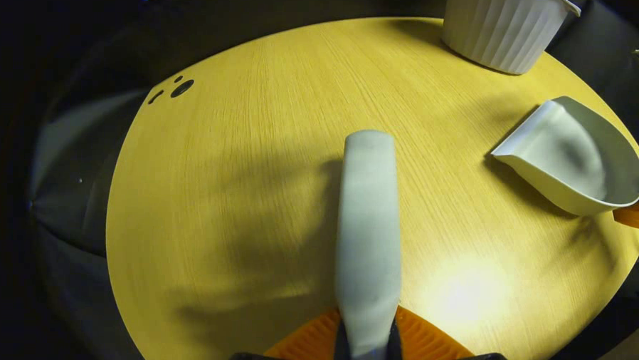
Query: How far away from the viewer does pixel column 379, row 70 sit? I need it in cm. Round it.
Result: 26 cm
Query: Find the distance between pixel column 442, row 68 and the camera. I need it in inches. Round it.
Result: 10 in
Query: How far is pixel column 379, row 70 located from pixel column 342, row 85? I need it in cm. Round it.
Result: 6 cm
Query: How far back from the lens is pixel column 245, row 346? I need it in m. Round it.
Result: 0.14 m
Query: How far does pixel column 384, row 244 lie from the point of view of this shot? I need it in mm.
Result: 105 mm
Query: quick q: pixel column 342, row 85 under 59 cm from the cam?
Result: yep
